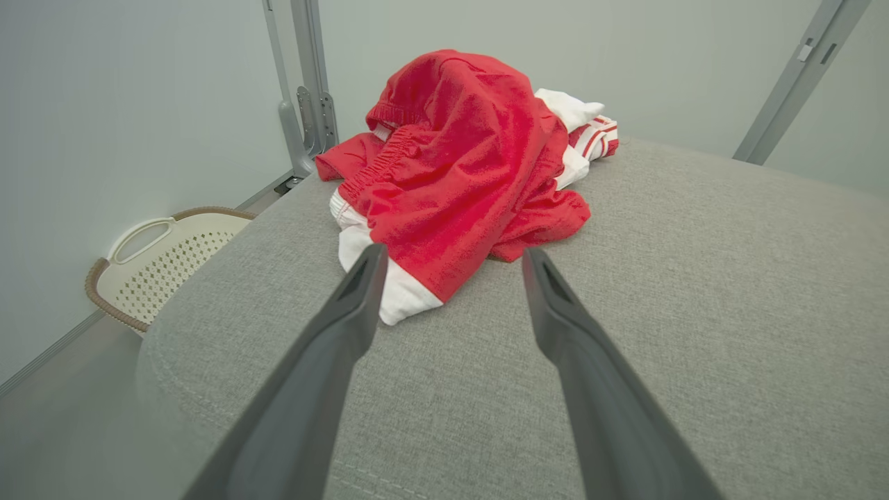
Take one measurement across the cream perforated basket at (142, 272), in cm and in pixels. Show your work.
Physical size: about 20.9 cm
Edge pixels: (105, 312), (206, 207)
Apparent size = sqrt((206 - 105)^2 + (312 - 207)^2) = 146 px
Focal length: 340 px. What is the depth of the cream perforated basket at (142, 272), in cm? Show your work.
Distance from the camera = focal length * physical size / apparent size = 340 * 20.9 / 146 = 48.7 cm
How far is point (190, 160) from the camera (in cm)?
53.5
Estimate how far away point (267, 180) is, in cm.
70.4
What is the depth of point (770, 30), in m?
0.509
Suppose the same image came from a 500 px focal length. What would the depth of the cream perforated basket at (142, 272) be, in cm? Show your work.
Distance from the camera = focal length * physical size / apparent size = 500 * 20.9 / 146 = 71.6 cm
